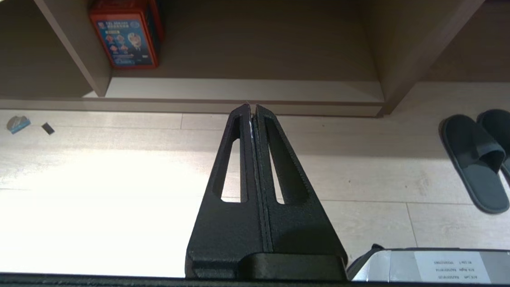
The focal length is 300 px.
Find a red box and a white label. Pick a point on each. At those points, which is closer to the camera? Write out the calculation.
Red box: at (121, 13), depth ~ 72.7 cm
White label: at (445, 265), depth ~ 44.4 cm
Comparison: 44.4 < 72.7
Answer: white label
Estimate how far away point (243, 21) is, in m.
0.96
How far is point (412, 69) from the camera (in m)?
0.68
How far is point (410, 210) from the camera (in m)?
0.73
